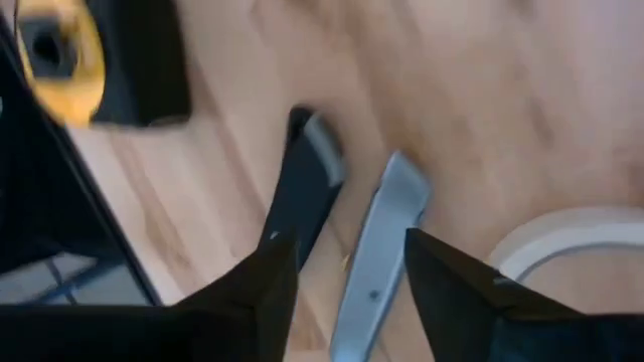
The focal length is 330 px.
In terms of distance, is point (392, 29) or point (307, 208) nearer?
point (392, 29)

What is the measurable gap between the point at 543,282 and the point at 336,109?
133 millimetres

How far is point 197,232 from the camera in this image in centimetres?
22.2

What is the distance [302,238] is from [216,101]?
9.4 centimetres

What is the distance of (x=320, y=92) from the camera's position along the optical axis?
0.544 feet

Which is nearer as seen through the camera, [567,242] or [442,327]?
[442,327]

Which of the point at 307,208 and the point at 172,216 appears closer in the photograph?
the point at 307,208

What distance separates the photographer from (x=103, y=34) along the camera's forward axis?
0.149 meters

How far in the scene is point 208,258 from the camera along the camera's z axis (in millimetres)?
225

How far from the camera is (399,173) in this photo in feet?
0.505

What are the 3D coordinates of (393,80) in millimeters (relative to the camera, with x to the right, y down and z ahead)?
(35, -48, 152)

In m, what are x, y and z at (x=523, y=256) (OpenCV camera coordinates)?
(0.089, 0.033, 0.139)

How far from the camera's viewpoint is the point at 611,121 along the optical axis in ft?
0.423

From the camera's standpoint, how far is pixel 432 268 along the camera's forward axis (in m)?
0.083

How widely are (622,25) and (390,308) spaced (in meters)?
0.166

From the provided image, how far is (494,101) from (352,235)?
98 mm

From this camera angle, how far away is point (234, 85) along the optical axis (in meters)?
0.181

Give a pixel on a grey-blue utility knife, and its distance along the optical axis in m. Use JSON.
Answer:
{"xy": [374, 255], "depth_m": 0.166}
